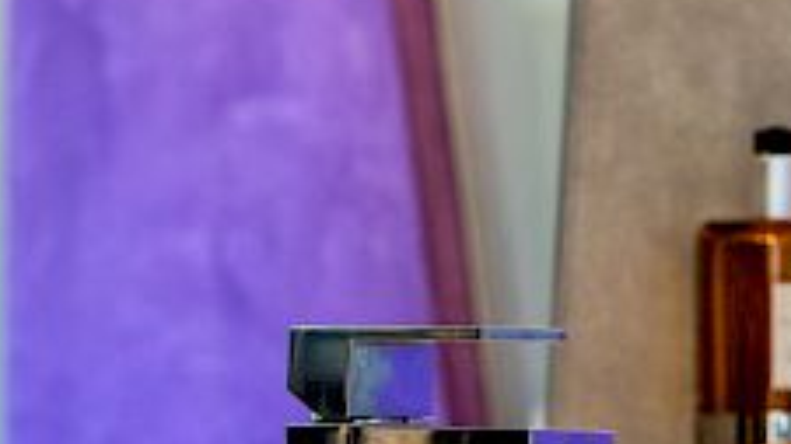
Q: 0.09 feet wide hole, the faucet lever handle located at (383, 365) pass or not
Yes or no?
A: No
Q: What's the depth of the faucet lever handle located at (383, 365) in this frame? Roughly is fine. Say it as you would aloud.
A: Seven feet
